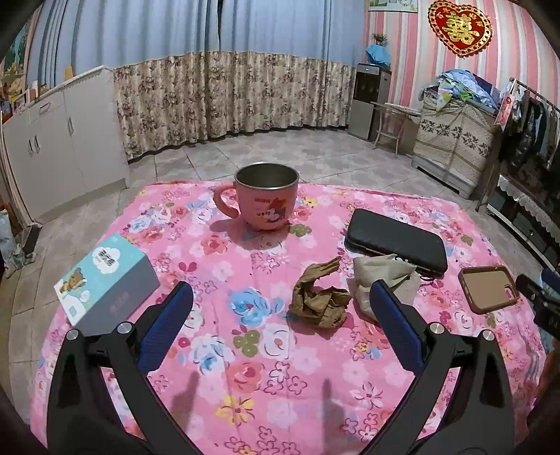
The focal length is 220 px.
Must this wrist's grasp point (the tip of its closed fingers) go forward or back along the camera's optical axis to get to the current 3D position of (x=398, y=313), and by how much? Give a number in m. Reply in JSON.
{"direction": "back", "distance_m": 0.054}

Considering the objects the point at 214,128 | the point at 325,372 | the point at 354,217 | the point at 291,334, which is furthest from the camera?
the point at 214,128

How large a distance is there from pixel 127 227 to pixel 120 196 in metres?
1.305

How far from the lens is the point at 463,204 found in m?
1.393

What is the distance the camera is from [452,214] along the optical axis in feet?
1.132

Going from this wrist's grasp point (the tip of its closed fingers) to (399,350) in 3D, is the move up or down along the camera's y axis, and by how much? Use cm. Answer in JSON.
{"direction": "down", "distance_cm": 1.8}

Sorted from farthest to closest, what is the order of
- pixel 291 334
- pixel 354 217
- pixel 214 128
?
pixel 214 128 → pixel 354 217 → pixel 291 334

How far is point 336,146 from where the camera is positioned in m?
2.133

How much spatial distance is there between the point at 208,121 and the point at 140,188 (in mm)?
1048

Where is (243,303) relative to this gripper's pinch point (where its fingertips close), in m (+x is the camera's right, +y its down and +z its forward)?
(-0.035, 0.043, 0.067)

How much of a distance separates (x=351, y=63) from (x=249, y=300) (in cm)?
313.2

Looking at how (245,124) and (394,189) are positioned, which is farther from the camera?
(245,124)

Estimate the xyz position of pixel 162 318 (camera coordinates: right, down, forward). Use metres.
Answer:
(-0.049, 0.040, 0.074)

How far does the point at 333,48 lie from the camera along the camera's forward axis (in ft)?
6.502

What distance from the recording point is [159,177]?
4.658 feet

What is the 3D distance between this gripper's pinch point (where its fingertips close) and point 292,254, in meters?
0.124

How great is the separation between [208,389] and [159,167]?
1818 millimetres

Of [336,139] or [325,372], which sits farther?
[336,139]

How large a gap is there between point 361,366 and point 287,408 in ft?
0.236

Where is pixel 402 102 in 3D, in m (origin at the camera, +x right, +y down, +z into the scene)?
(1.543, -1.518, 2.092)

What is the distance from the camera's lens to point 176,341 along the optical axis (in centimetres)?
15.8

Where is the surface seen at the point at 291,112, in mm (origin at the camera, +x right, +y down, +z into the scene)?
(137, -1316, 2364)

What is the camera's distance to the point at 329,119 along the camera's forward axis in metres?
2.607

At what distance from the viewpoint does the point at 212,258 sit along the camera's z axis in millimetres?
242

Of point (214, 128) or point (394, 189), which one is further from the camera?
point (214, 128)

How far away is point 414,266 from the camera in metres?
0.208

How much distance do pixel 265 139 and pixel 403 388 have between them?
90.55 inches
